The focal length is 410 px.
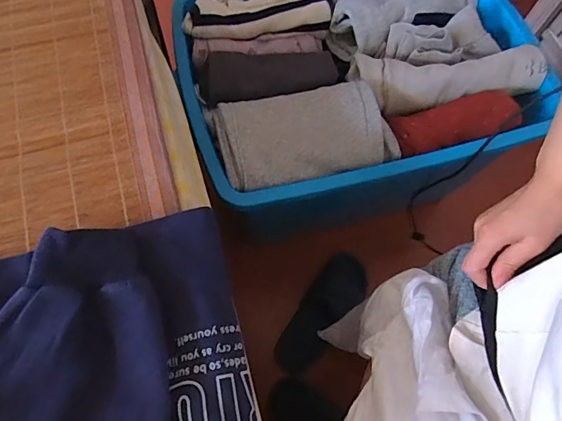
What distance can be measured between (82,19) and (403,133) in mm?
471

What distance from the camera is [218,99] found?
62.7cm

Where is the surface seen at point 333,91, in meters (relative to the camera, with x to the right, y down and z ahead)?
(0.080, -0.182, 0.631)

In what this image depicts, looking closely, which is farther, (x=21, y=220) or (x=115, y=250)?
(x=21, y=220)

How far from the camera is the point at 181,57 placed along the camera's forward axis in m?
0.680

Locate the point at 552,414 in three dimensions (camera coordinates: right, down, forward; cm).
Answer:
(18.2, 13.7, 28.1)

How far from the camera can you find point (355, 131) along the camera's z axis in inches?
23.96

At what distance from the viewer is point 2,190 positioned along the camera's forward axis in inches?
16.40

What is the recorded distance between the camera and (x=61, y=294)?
336mm

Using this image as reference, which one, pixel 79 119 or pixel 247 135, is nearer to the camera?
pixel 79 119

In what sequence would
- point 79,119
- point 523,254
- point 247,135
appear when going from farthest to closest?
point 247,135 > point 79,119 > point 523,254

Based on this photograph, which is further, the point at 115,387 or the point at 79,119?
the point at 79,119

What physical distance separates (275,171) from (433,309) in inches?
10.99

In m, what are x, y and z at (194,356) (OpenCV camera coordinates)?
(-0.076, 0.128, 0.356)

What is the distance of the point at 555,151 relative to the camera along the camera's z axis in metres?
0.382

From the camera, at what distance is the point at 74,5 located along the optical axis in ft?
1.650

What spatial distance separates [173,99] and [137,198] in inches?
7.13

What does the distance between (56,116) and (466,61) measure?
621 mm

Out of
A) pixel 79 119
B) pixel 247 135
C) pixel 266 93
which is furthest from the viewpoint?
pixel 266 93

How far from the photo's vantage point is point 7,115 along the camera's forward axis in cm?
44.7

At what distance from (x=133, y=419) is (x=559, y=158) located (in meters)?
0.435

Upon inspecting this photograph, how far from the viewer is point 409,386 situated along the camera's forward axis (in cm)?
43.5

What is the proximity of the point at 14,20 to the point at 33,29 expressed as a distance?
31 mm
